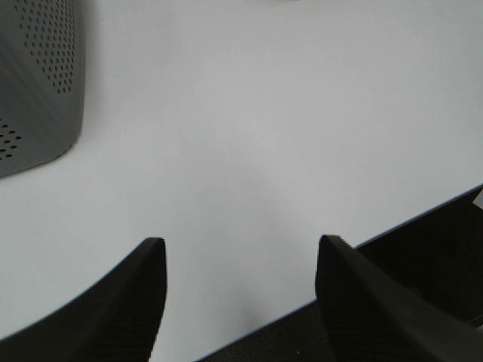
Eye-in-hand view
pre-approach TCP alignment for the grey basket seen at (34, 84):
Left by 17 cm, up by 2 cm.
